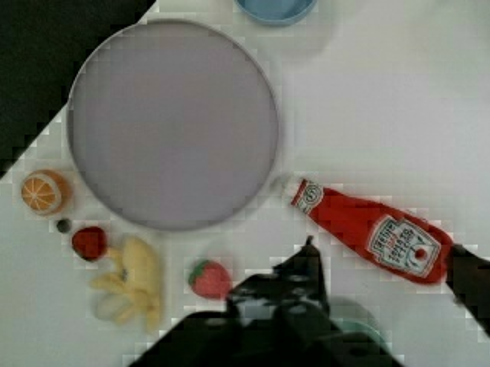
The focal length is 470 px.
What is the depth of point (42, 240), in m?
0.569
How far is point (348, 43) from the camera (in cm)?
58.1
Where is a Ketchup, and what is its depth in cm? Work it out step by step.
Position in the image: (406, 246)
Edge pixels: (355, 250), (376, 202)
Size in the image = √((376 − 355)² + (250 − 202)²) = 52 px
Physical size ≈ 6.0 cm
Distance from the camera = focal length × physical size / size in the image = 470 × 6.0 / 52 = 54.2 cm
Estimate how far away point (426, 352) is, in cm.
57.1
